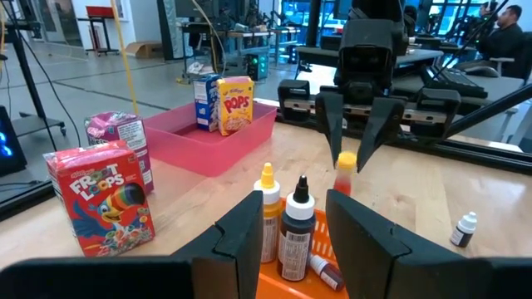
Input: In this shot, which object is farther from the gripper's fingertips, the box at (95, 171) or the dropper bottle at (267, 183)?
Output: the box
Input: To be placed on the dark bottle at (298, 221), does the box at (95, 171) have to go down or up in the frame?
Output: down
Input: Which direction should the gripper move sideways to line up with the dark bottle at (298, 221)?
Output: right
